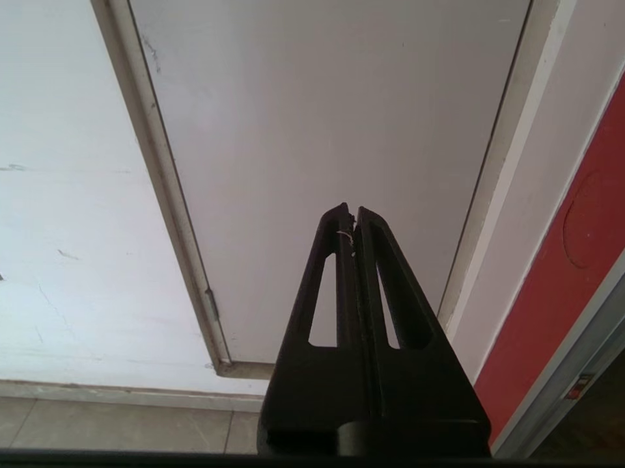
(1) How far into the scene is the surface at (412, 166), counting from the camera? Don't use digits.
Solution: sixty-five centimetres
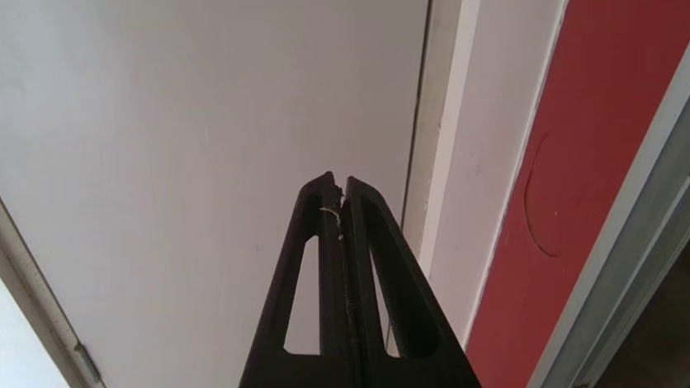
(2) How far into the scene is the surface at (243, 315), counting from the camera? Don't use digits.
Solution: seventy-nine centimetres
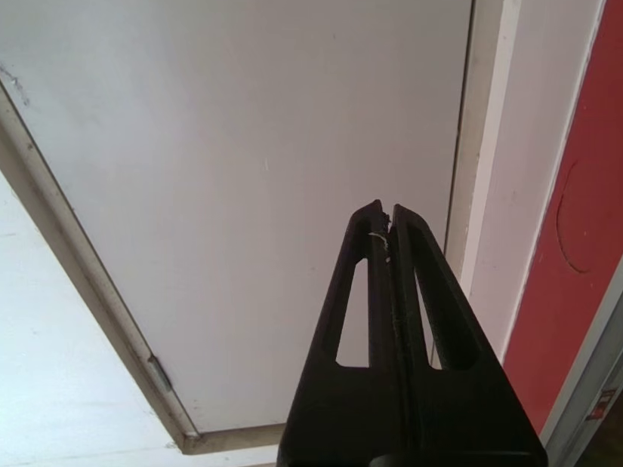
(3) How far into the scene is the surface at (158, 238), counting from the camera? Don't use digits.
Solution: sixty-six centimetres
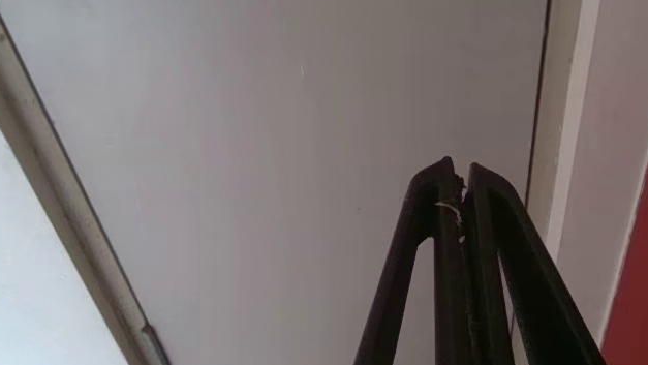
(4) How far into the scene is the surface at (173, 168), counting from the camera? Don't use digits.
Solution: seventy-two centimetres
